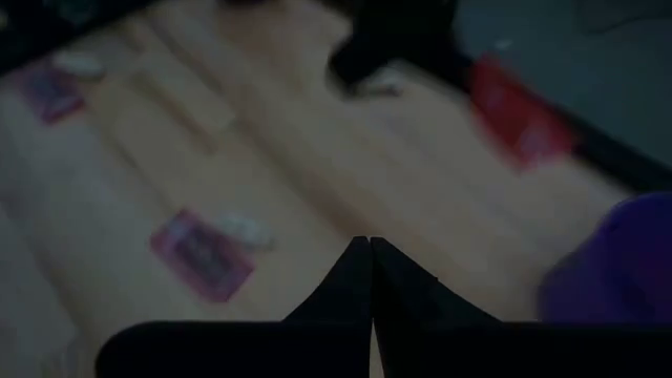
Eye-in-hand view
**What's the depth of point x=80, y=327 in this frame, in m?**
0.327m from the camera.

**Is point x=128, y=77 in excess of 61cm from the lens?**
no

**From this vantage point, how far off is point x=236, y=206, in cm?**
38.7cm, roughly.

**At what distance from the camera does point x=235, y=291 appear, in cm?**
It's roughly 34.1cm from the lens.

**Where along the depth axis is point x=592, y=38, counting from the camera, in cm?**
161.0cm.

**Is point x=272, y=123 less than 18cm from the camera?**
no

